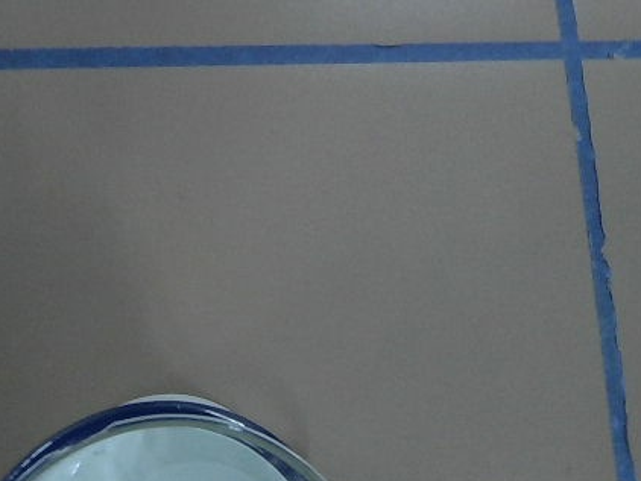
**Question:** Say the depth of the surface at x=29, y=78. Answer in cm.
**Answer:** ~31.1 centimeters

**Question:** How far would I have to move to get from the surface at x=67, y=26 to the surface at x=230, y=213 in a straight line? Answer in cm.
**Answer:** ~11.3 centimeters

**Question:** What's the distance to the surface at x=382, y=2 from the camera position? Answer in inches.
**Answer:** ~13.7 inches

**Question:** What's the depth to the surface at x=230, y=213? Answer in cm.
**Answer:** ~32.1 centimeters

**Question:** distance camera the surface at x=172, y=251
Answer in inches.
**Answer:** ~12.4 inches

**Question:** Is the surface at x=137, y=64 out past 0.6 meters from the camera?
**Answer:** no

